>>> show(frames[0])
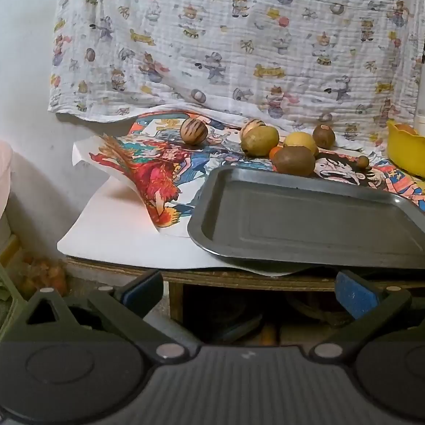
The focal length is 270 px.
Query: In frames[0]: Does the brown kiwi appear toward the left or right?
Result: right
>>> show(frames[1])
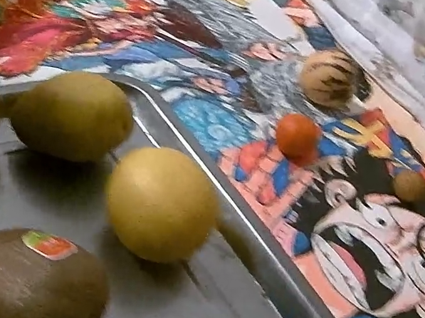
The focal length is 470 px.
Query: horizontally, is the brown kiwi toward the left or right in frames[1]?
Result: left
